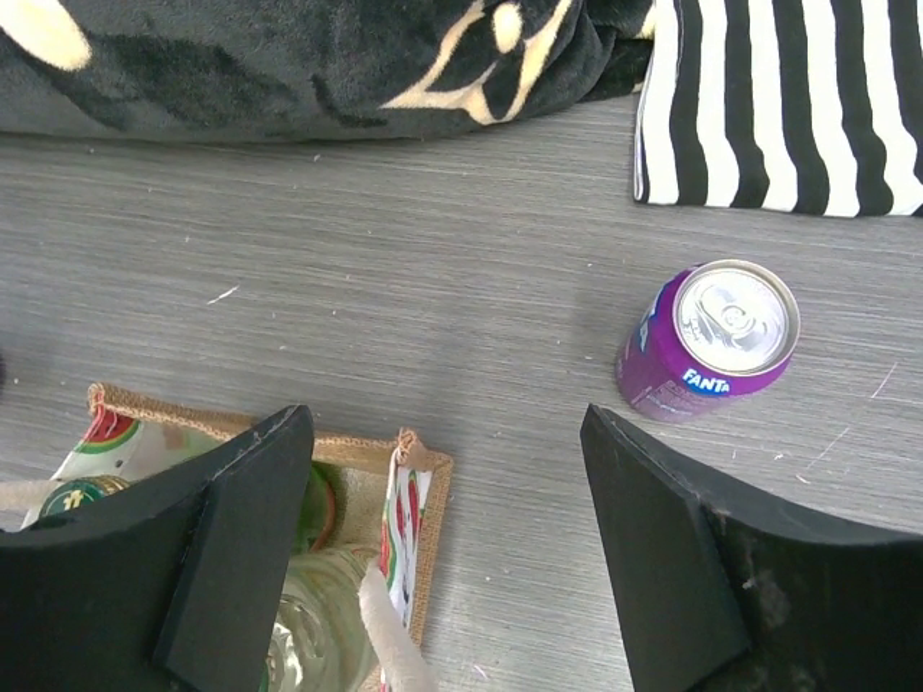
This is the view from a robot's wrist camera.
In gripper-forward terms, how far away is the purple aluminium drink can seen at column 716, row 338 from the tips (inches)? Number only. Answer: 3.2
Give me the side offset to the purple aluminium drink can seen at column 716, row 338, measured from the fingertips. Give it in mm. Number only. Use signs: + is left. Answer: -117
